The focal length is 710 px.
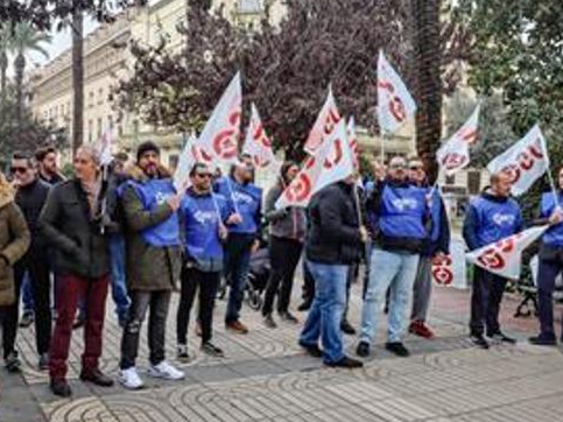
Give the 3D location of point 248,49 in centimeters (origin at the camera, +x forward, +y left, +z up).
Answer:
(1834, 85, 417)

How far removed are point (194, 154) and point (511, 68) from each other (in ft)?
20.4

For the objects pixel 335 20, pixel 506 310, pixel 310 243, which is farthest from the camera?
pixel 335 20

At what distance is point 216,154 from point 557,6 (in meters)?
6.32

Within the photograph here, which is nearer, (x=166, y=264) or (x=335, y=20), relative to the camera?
(x=166, y=264)

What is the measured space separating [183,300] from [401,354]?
227cm

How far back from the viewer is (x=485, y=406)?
19.2 ft

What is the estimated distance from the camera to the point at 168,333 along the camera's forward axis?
784 centimetres

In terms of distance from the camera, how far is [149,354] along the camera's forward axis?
253 inches

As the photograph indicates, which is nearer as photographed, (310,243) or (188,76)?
(310,243)

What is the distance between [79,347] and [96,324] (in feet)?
4.80

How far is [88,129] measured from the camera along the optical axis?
64.2m

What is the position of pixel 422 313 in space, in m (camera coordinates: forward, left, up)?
(8.36, -1.59, -1.16)

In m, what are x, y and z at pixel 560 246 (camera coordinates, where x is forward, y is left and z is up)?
(8.17, -3.01, -0.38)

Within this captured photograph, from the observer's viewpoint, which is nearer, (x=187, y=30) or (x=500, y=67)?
(x=500, y=67)

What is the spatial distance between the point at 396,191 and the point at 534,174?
6.39ft

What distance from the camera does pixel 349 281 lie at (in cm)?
752

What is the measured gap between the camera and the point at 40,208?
655 cm

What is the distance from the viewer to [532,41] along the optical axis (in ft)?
36.8

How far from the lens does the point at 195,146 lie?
693 centimetres

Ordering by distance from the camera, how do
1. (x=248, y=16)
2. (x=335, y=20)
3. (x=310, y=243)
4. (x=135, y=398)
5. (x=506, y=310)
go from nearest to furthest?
1. (x=135, y=398)
2. (x=310, y=243)
3. (x=506, y=310)
4. (x=335, y=20)
5. (x=248, y=16)

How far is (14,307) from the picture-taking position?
597cm

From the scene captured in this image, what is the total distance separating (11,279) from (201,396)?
1.75 metres
